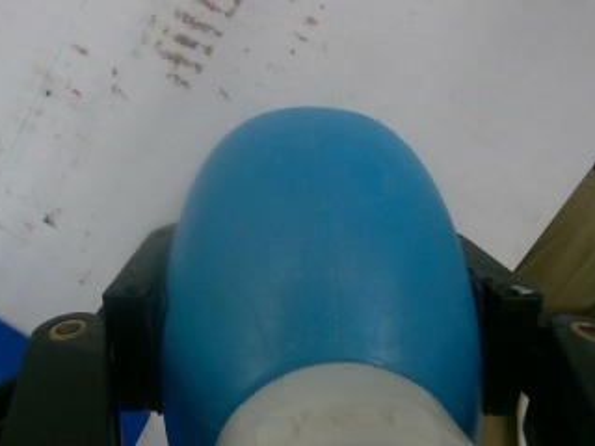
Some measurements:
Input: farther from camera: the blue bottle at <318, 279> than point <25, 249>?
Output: no
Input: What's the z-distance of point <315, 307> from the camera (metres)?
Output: 0.069 metres
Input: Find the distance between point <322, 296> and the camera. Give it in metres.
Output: 0.070 metres
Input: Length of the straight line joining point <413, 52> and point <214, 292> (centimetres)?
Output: 21.0 centimetres
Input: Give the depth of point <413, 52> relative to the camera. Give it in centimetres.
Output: 23.3 centimetres
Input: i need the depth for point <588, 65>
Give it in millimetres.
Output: 241 millimetres
